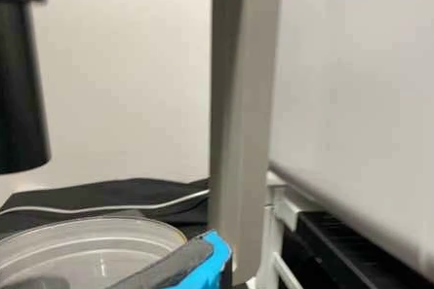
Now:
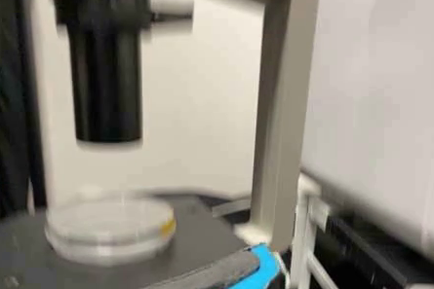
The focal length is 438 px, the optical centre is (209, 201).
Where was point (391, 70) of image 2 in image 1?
[372, 48]
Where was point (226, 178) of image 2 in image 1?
[178, 163]
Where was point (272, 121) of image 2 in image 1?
[230, 121]
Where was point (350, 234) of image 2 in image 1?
[327, 244]
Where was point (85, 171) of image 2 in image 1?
hidden
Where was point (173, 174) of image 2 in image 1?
[119, 162]
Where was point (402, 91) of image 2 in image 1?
[388, 76]
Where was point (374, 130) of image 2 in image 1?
[352, 122]
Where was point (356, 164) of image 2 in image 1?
[329, 162]
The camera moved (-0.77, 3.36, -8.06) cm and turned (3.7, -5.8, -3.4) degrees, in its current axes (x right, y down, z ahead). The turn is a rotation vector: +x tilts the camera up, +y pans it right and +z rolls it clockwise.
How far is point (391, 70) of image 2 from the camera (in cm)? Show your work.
Match in image 1: (372, 48)
Lens distortion: small
Corrected for the turn = (372, 48) rotated by (-3.7, 5.8, 3.4) degrees = (429, 84)
Shift in x = 429 - 391 = 38 px
Pixels from centre = 429 - 209 = 220 px
Depth = (focal length · move right - pixels from centre · move ahead) / shift = (438 · (-0.77) - 220 · (-8.06)) / 38 = (-337.26 - (-1773.2)) / 38 = 1435.94 / 38 = 37.8 cm
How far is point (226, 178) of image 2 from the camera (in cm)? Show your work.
Match in image 1: (178, 163)
Lens distortion: small
Corrected for the turn = (178, 163) rotated by (-3.7, 5.8, 3.4) degrees = (224, 191)
Shift in y = 191 - 178 = 13 px
Pixels from centre = 191 - 201 = -10 px
Depth = (focal length · move down - pixels from centre · move ahead) / shift = (438 · 3.36 - (-10) · (-8.06)) / 13 = (1471.68 - 80.6) / 13 = 1391.08 / 13 = 107.0 cm
